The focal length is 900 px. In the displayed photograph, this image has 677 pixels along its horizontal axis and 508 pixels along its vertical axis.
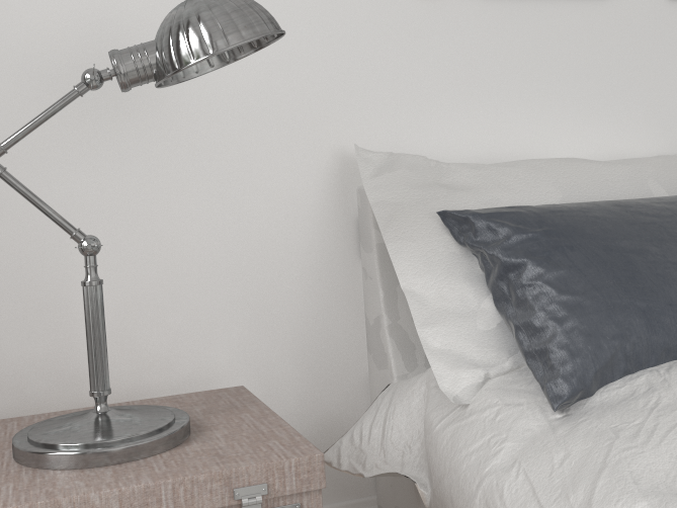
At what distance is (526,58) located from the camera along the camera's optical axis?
7.12 ft

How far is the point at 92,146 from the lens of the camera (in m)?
1.85

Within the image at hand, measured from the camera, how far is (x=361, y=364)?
6.80ft

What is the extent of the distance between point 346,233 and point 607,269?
0.66m

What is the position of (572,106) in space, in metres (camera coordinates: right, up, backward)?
(0.58, 0.37, -2.22)

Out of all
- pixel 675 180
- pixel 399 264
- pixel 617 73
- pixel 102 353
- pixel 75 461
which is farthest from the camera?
pixel 617 73

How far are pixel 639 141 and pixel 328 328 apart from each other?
3.12 feet

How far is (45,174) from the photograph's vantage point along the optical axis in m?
1.83

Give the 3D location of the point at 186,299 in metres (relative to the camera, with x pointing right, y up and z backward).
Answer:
(-0.33, -0.10, -1.93)

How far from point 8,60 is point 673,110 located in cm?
163

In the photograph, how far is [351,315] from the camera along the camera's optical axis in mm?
2057

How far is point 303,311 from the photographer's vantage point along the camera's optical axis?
2.02 metres

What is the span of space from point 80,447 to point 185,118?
0.83 meters

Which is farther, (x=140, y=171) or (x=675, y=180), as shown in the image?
(x=675, y=180)

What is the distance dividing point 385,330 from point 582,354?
0.57 metres

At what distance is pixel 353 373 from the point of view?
2066 mm

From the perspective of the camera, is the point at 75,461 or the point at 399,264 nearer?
the point at 75,461

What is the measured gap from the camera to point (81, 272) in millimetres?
1860

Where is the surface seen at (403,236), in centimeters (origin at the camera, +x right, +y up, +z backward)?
(13, 4, -178)

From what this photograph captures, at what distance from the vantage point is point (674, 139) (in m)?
2.32

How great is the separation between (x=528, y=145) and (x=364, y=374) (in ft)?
2.25

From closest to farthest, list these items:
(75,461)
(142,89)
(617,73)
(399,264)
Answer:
(75,461), (399,264), (142,89), (617,73)
